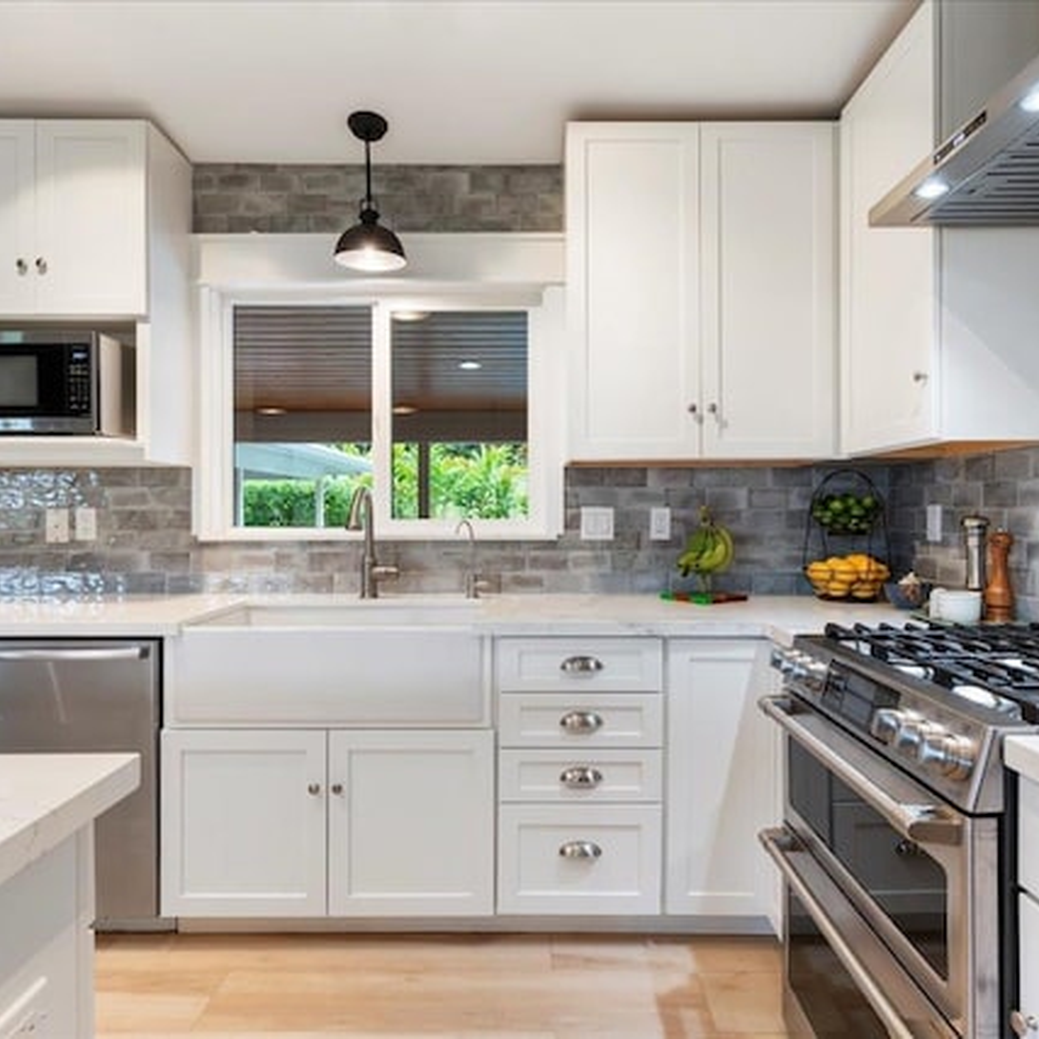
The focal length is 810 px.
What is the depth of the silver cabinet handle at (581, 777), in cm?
224.4
